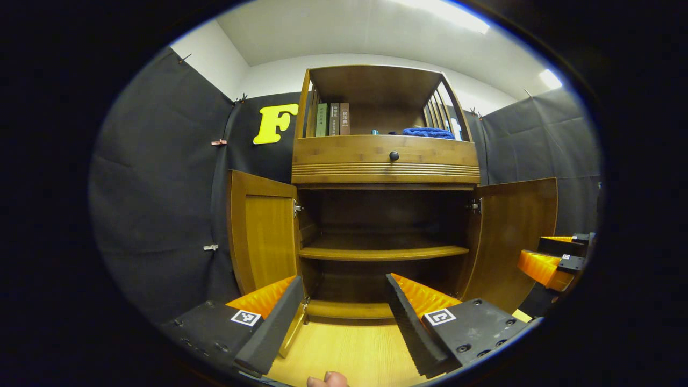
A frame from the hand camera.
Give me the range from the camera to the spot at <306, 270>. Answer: Around 52.6 cm
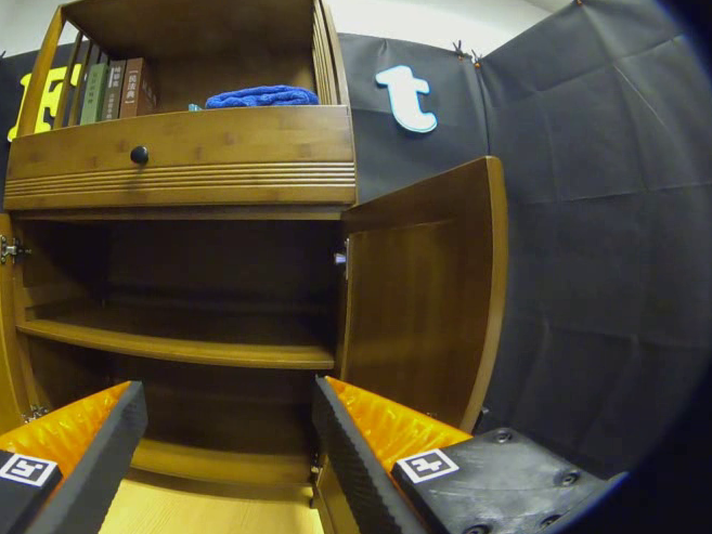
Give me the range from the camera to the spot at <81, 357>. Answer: Around 57.2 cm
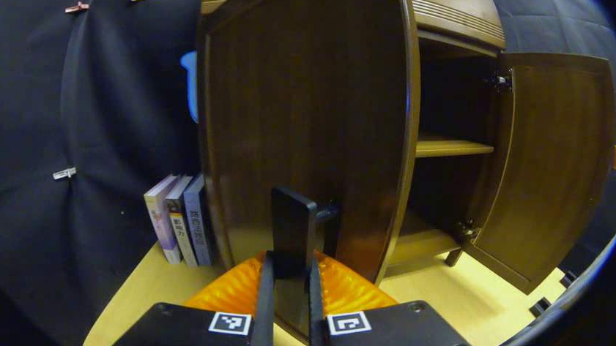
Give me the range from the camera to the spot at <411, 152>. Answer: Around 11.0 cm
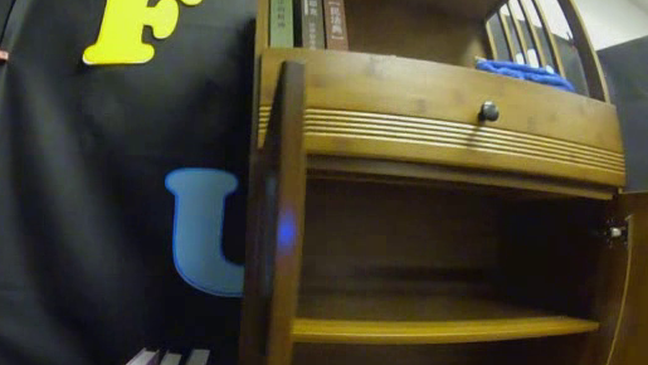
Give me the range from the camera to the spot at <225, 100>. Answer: Around 87.1 cm
